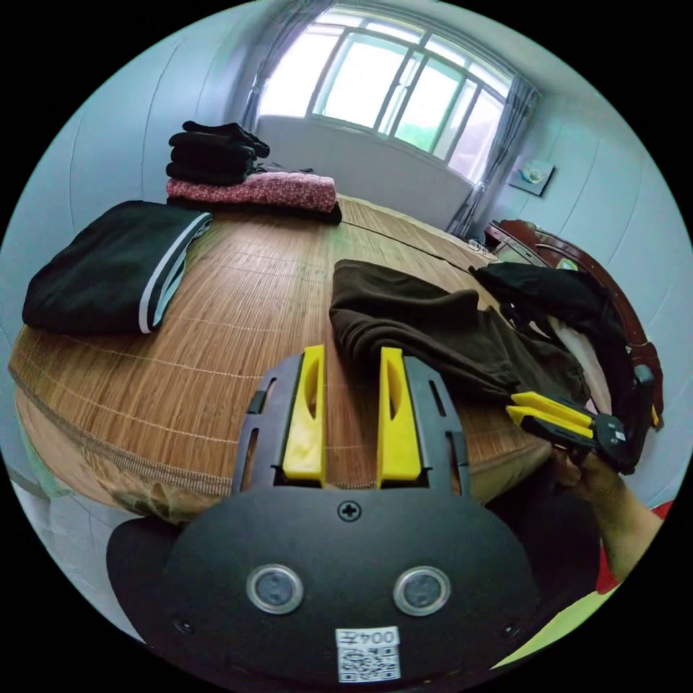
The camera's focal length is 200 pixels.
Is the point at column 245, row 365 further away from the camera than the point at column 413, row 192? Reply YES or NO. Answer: NO
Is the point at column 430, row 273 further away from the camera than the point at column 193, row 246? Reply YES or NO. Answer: YES
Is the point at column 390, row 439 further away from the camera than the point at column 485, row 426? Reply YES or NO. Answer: NO
